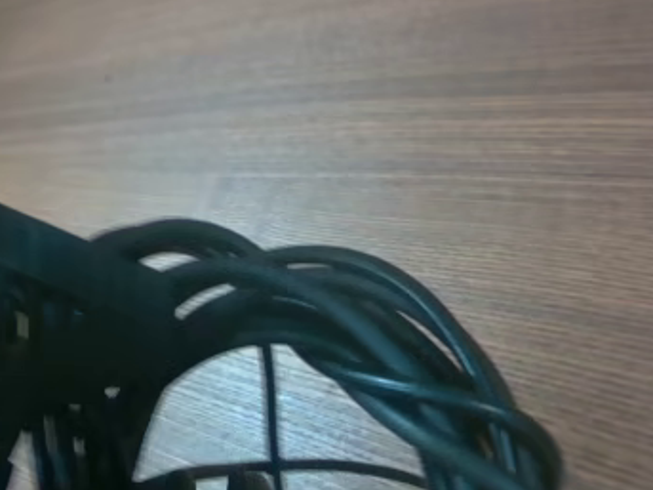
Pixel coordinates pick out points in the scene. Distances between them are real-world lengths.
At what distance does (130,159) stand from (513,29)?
228 mm

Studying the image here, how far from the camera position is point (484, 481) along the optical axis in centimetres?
9.5

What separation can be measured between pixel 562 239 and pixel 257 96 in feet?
0.62

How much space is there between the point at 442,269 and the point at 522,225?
3.5 cm

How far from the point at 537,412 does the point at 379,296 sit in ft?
0.49

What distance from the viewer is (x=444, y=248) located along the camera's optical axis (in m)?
0.27

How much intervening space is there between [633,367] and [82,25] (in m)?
0.45

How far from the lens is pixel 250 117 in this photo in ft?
1.17

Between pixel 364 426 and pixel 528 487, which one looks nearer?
pixel 528 487

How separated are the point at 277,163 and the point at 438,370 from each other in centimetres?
24.4

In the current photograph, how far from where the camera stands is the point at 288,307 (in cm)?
10.4

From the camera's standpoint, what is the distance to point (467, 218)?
0.28m

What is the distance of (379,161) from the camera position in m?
0.31

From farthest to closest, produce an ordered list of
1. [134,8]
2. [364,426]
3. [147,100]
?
[134,8] > [147,100] > [364,426]

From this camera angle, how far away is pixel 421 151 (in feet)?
0.98

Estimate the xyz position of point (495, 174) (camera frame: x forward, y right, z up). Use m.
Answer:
(0.280, 0.070, 0.030)

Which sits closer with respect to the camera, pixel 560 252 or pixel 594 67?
pixel 560 252

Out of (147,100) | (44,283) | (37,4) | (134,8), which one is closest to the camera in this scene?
(44,283)

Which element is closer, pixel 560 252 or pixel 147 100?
pixel 560 252

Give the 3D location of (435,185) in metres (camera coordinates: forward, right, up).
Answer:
(0.289, 0.047, 0.026)

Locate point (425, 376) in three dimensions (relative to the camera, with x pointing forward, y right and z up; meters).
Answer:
(0.100, 0.015, -0.021)

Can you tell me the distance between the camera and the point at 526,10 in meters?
0.31

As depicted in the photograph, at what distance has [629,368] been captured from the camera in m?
0.23
